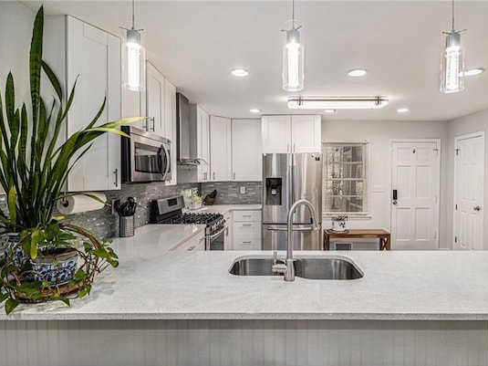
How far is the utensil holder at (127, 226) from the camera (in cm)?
290.0
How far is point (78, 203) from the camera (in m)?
2.053
